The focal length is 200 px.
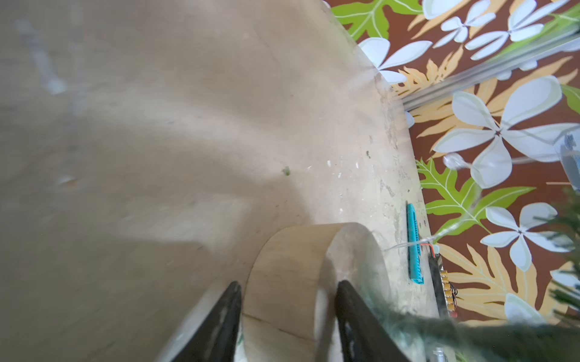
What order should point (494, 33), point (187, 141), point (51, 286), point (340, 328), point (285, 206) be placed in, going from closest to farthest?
point (51, 286), point (340, 328), point (187, 141), point (285, 206), point (494, 33)

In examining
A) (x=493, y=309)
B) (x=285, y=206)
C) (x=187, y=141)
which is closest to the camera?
(x=187, y=141)

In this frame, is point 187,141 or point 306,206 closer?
point 187,141

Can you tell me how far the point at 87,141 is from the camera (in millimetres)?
81

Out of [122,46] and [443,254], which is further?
[443,254]

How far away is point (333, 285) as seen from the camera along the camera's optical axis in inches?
3.73

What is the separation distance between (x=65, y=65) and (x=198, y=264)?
0.096m

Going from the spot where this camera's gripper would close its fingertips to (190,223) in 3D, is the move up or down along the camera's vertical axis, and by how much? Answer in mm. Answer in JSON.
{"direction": "up", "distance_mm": 29}

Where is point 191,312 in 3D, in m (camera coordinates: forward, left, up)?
(0.096, 0.046, -0.060)

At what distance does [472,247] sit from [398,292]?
16.43 inches

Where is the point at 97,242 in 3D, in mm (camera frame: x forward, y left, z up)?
(78, 73, -23)

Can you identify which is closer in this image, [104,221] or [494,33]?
[104,221]

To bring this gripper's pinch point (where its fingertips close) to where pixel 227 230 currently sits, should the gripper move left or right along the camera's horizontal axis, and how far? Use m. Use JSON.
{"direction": "left", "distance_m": 0.035}

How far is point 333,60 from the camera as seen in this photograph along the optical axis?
0.922 feet

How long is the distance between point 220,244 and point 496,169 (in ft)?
2.315

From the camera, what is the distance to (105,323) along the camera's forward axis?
0.247ft

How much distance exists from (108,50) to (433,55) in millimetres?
603

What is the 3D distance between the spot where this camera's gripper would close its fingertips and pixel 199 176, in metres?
0.073

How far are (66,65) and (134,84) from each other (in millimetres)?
22

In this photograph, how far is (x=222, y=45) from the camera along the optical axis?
5.55 inches

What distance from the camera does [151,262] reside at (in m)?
0.089

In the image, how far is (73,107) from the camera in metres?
0.080

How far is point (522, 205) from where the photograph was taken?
489 mm

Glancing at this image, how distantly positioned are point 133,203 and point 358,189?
23.2 centimetres

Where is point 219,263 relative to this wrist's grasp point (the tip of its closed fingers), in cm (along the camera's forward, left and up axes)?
(1.6, 3.8, 0.7)

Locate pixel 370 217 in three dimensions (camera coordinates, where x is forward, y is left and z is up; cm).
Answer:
(27.1, -11.0, -4.8)

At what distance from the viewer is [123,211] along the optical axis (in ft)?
0.279
